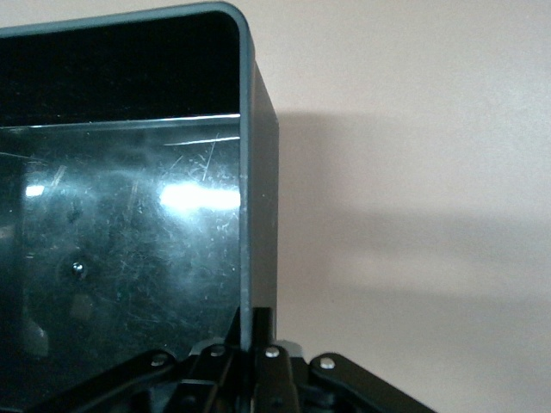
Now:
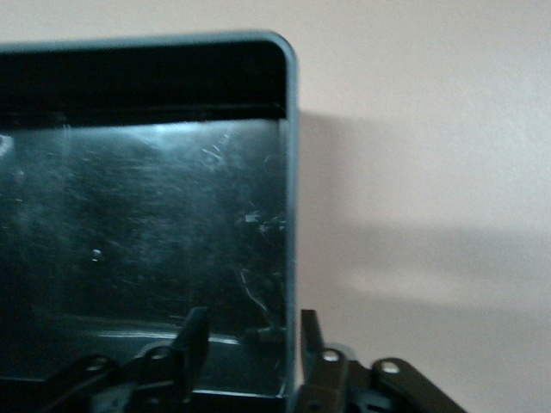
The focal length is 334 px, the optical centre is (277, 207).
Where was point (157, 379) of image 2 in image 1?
on the gripper
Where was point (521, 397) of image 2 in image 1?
[503, 383]
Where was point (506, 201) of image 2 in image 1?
[494, 207]
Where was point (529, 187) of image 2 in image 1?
[515, 193]
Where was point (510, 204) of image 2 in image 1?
[498, 209]
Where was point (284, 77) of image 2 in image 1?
moved
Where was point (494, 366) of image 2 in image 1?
[480, 355]
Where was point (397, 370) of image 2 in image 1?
on the gripper
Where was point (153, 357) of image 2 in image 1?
on the gripper
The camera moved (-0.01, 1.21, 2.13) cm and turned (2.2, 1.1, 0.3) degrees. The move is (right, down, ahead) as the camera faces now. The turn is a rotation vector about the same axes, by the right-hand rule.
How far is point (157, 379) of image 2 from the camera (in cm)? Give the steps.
Match in image 1: it moves with the camera, so can't triangulate
Depth: about 10.3 cm
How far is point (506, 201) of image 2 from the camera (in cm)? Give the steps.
Match in image 1: (494, 207)
Lens distortion: small
Corrected for the turn = (494, 207) rotated by (-2.2, -1.1, -0.3) degrees = (485, 219)
Disparity in x = 485 - 506 = -21 px
Pixels from centre = 485 - 277 = 208 px
Depth = (focal length * move right - pixels from centre * move ahead) / disparity = (334 * (-0.01) - 208 * 2.13) / (-21) = (-3.34 - 443.04) / (-21) = -446.38 / (-21) = 21.3 cm
